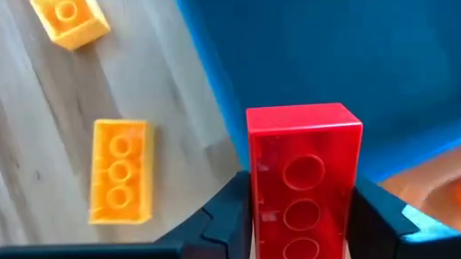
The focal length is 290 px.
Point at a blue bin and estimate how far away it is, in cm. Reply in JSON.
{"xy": [411, 45], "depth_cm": 22.4}
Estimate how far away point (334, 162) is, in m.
0.084
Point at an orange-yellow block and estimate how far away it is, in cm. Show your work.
Location: (65, 4)
Edge pixels: (44, 27), (95, 1)
Apparent size = sqrt((95 - 44)^2 + (27 - 1)^2) = 57 px
Physical size ≈ 3.6 cm
Depth = focal length * physical size / apparent size = 290 * 3.6 / 57 = 18.3 cm
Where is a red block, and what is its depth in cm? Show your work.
Location: (304, 137)
Edge pixels: (253, 200), (351, 193)
Apparent size = sqrt((351 - 253)^2 + (200 - 193)^2) = 98 px
Physical size ≈ 2.9 cm
Depth = focal length * physical size / apparent size = 290 * 2.9 / 98 = 8.6 cm
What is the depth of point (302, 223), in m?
0.091
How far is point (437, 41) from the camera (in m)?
0.225
